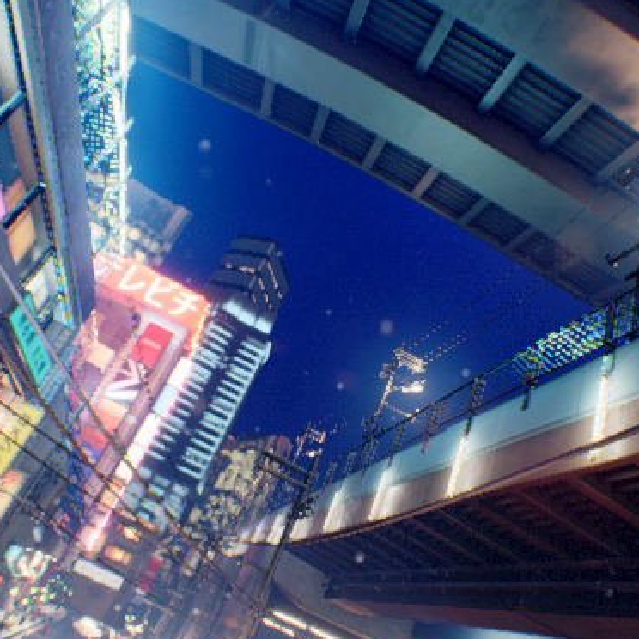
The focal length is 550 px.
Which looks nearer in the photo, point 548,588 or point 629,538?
point 629,538

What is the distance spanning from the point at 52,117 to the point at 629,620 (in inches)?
657

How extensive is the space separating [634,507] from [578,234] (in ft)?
49.0

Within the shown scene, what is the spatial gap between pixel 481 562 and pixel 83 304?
16.1m

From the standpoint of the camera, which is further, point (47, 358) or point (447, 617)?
point (447, 617)

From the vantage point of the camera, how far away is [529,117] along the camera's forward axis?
22.0m

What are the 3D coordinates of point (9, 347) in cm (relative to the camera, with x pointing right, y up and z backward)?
(-874, -87, -1521)

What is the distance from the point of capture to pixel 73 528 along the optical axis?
140 ft

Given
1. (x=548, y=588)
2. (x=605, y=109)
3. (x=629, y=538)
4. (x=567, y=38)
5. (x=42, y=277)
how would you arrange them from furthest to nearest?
(x=605, y=109) → (x=567, y=38) → (x=42, y=277) → (x=548, y=588) → (x=629, y=538)

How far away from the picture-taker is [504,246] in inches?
1076

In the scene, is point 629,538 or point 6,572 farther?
point 6,572

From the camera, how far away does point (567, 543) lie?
13.9 metres

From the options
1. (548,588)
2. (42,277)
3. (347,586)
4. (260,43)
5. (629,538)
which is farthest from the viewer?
(347,586)

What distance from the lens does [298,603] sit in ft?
95.1

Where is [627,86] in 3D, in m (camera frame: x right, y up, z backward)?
(9.73, 7.25, -18.33)

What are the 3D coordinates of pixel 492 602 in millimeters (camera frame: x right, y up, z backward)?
(5156, -8541, -15994)

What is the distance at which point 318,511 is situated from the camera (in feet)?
82.3

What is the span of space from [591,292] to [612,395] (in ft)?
63.6

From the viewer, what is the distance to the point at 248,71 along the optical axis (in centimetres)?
2497

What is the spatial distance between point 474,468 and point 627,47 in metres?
13.5

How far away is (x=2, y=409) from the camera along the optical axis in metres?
18.1

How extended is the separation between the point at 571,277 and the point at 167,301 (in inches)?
1634

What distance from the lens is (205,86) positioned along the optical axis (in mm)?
26513
